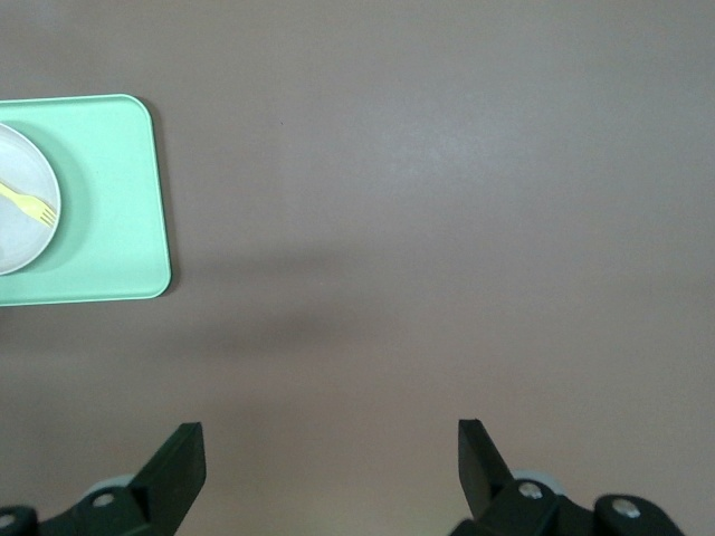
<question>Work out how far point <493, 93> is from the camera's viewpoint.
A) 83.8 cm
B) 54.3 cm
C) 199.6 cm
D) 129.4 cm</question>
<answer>B)</answer>
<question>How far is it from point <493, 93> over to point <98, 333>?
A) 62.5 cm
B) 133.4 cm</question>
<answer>A)</answer>
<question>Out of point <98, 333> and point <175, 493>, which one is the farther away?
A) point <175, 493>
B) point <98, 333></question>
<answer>B)</answer>
